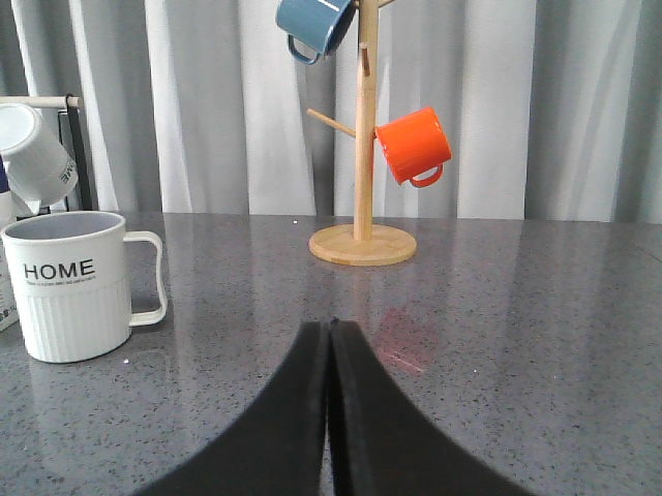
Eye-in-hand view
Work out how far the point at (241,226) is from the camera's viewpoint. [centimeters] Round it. 71 cm
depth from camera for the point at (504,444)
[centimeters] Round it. 30 cm
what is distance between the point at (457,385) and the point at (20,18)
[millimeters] 736 mm
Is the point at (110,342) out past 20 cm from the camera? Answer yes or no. yes
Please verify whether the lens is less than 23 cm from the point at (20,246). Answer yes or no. no
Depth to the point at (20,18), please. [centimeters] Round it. 70 cm
